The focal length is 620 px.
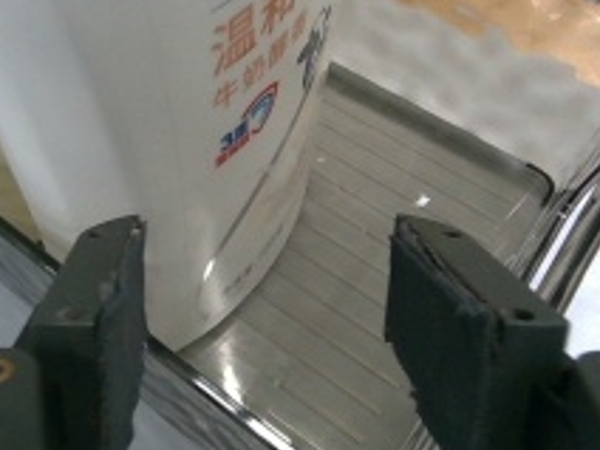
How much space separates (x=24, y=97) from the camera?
0.297ft

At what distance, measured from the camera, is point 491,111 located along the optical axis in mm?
228

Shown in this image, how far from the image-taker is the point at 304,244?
8.30 inches

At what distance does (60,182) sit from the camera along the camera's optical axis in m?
0.090

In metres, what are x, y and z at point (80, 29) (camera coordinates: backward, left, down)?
(-0.081, 0.030, -0.027)

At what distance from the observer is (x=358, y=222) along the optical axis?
0.217m

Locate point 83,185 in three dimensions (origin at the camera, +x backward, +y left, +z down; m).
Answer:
(-0.089, 0.033, -0.006)

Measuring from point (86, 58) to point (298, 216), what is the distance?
0.136 m

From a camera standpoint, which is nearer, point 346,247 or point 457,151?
point 346,247

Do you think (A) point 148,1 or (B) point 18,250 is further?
(B) point 18,250

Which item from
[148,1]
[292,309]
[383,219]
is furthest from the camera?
[383,219]

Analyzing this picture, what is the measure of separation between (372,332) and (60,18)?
144 mm

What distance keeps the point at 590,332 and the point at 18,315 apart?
0.181 meters

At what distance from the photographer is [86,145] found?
9.9 centimetres

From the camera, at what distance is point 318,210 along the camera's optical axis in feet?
0.716

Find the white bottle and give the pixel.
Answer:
[182, 60]

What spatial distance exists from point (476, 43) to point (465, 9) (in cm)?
1.2

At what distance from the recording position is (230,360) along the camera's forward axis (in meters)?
0.188
